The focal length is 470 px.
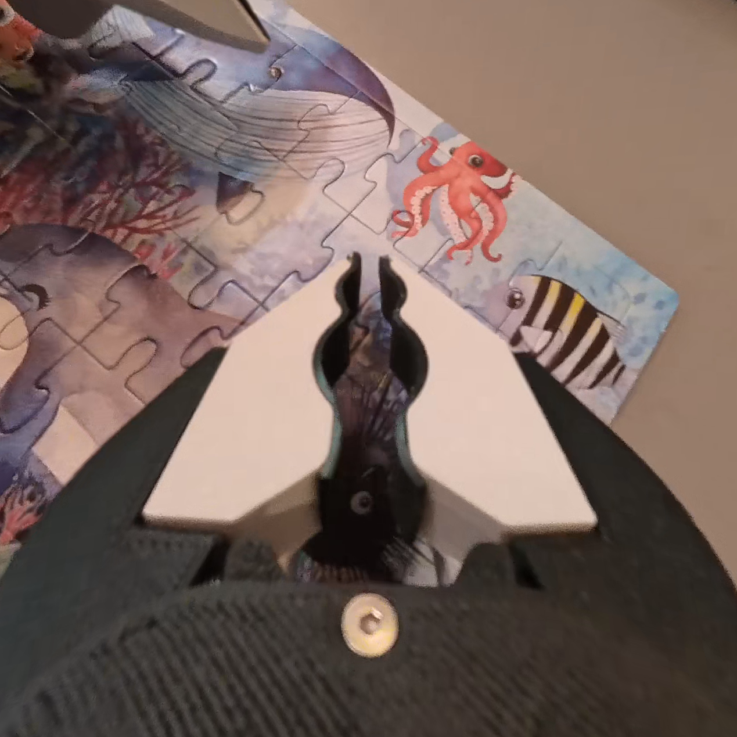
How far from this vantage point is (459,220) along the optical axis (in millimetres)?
172

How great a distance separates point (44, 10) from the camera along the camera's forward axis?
0.13m

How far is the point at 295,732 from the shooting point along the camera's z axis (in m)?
0.05

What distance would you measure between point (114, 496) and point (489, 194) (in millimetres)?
161

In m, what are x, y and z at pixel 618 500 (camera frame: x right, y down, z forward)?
(0.036, 0.018, 0.070)

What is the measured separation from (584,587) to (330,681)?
0.03 metres

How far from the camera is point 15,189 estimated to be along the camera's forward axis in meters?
0.16

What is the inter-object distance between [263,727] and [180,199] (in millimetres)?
159

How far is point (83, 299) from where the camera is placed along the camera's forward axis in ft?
0.50

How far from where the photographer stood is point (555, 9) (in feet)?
0.65

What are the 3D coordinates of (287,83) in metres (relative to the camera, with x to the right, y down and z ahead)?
(-0.033, -0.118, 0.175)

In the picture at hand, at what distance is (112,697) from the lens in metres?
0.05

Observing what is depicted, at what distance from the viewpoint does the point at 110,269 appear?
0.510 feet

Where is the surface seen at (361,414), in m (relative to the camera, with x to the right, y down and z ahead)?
(-0.002, 0.012, 0.156)

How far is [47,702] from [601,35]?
278 millimetres

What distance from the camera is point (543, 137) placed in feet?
0.60
